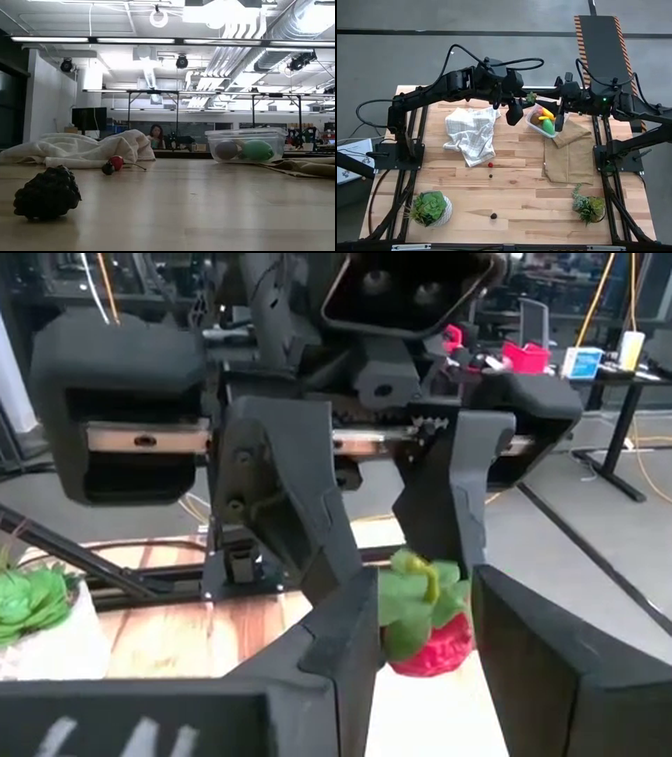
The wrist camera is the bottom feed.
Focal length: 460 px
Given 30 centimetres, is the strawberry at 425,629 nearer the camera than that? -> Yes
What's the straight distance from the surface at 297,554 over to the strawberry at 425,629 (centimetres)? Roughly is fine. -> About 5 centimetres
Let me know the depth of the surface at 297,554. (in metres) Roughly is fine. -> About 0.15 metres
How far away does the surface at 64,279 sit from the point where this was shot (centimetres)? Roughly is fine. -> About 333 centimetres
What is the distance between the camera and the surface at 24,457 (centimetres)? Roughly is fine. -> About 321 centimetres
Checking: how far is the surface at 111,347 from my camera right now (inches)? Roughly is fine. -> About 5 inches
